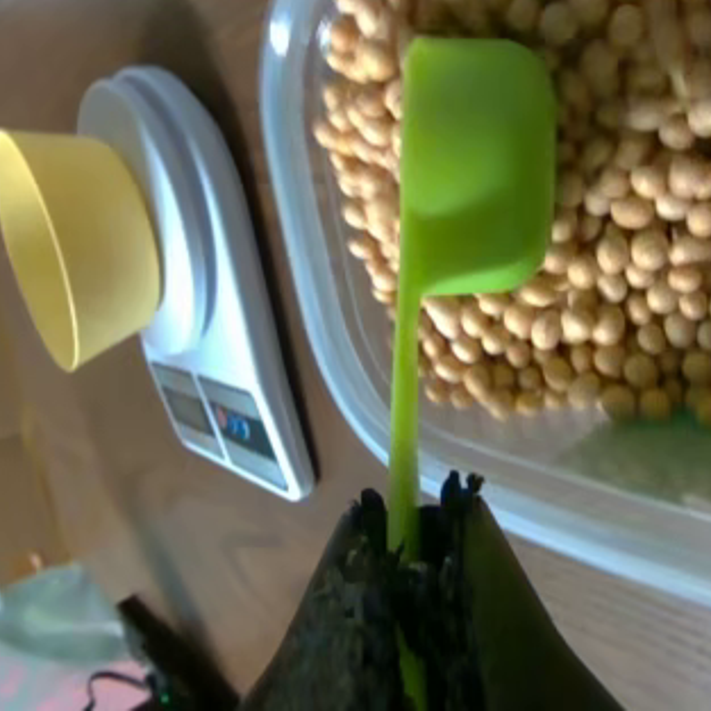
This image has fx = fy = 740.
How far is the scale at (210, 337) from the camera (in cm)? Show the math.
Real size ≈ 21.6 cm
Edges: (133, 69), (255, 483)
Size in pixels = √((255 − 133)² + (483 − 69)²) = 432 px
Depth = focal length × real size / size in pixels = 740 × 21.6 / 432 = 37.0 cm
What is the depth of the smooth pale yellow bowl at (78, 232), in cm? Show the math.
Real size ≈ 9.7 cm
Edges: (43, 135), (116, 341)
Size in pixels = √((116 − 43)² + (341 − 135)²) = 219 px
Depth = focal length × real size / size in pixels = 740 × 9.7 / 219 = 32.8 cm
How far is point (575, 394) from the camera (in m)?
0.149
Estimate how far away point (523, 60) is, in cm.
11.9
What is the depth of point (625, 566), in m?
0.121
